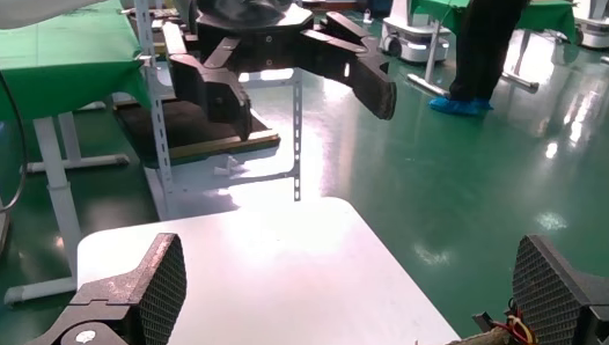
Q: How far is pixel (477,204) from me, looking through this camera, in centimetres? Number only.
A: 227.8
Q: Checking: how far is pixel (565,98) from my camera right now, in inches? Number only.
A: 134.8
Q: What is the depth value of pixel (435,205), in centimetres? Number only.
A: 225.9
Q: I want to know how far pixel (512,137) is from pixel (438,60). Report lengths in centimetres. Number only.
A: 128.1
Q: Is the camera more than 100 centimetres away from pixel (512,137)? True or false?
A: True
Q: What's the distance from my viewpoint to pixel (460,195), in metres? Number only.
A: 2.342
